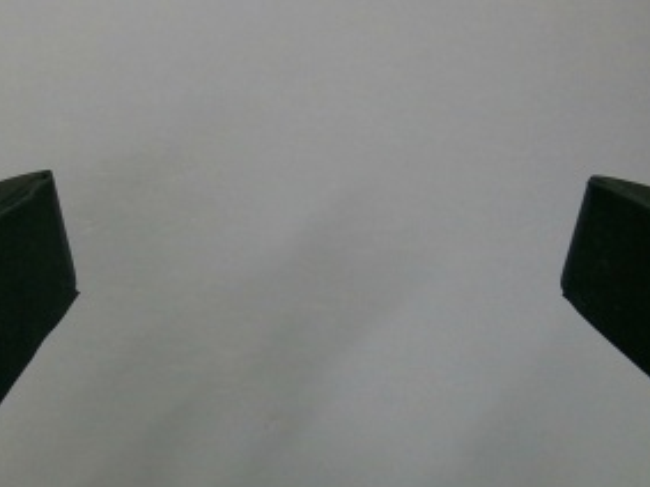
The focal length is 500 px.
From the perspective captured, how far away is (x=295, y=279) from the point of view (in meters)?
0.186

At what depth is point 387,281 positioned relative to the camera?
0.631 ft

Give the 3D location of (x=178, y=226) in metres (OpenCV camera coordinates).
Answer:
(-0.057, -0.007, 0.188)

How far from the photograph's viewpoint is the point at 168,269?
7.06 inches

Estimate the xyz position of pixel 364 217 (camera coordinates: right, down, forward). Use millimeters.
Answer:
(15, -11, 204)

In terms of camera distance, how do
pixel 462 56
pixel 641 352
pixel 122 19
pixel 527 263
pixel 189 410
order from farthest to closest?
pixel 462 56 → pixel 122 19 → pixel 527 263 → pixel 189 410 → pixel 641 352

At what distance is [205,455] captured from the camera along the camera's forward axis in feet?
0.506

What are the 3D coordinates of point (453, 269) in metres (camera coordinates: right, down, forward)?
(0.050, 0.010, 0.200)

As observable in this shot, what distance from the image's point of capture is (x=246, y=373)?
0.168 meters

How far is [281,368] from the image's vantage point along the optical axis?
6.71 inches

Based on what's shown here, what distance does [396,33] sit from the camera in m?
0.257

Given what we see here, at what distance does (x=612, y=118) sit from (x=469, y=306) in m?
0.136

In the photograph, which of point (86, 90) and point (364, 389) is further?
point (86, 90)

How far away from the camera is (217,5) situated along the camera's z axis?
24.6 cm

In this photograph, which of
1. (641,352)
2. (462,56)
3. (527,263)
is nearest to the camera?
(641,352)

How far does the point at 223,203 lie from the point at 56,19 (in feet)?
0.425

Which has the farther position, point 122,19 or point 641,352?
point 122,19

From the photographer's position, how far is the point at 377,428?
0.168 metres

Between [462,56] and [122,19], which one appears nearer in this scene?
[122,19]

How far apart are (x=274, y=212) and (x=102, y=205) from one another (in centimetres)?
6.7

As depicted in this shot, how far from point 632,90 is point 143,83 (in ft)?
0.801

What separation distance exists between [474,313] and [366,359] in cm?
4.7

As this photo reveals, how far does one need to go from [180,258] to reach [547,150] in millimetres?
173
